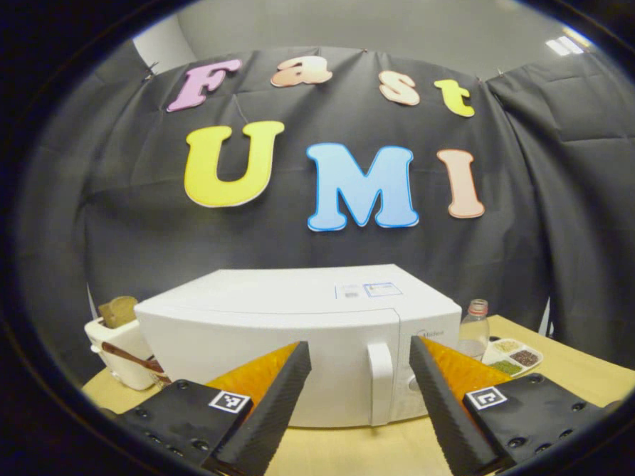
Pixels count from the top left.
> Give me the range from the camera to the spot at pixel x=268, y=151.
Seen from the camera, the spot at pixel x=268, y=151 lies at a depth of 69.7 cm.
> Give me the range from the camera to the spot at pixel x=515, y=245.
Seen from the camera, the spot at pixel x=515, y=245 lies at a depth of 66.2 cm.
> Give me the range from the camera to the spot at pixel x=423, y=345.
Seen from the camera, the spot at pixel x=423, y=345 lies at a depth of 12.4 cm.
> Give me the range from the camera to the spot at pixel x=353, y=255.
Seen from the camera, the spot at pixel x=353, y=255 lies at a depth of 68.4 cm.
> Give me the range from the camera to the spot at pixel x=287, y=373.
Seen from the camera, the spot at pixel x=287, y=373 lies at a depth of 10.5 cm.
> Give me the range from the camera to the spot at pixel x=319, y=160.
Seen from the camera, the spot at pixel x=319, y=160 lies at a depth of 70.8 cm.
